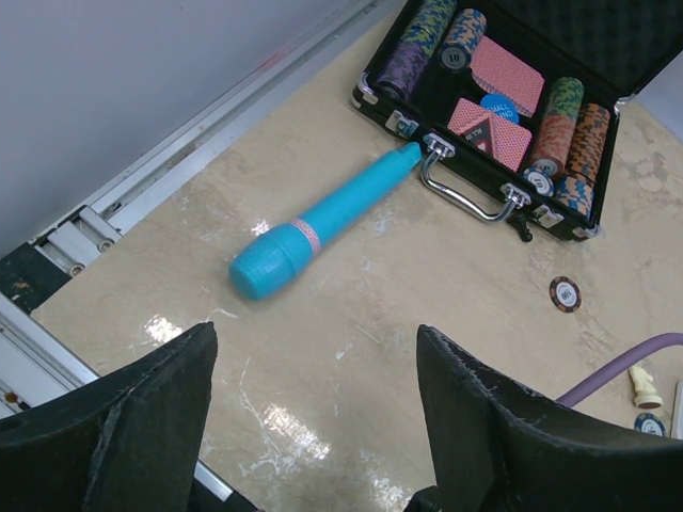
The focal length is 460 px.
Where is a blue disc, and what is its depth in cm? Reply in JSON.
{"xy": [495, 101], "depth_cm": 51.2}
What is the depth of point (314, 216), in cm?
38.3
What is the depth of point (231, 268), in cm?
35.1
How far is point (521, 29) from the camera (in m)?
0.554
